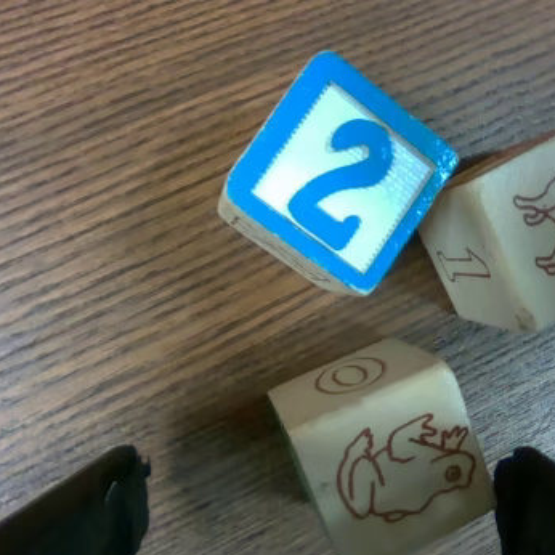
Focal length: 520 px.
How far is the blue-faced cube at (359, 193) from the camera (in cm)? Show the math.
Real span ≈ 3.0 cm
Edge pixels: (263, 125), (413, 232)
Span in the image = √((413 − 263)² + (232 − 125)²) = 184 px
Distance from the camera = focal length × real span / span in the image = 520 × 3.0 / 184 = 8.5 cm
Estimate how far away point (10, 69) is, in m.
0.098
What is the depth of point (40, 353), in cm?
10.2
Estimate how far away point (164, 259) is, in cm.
10.6
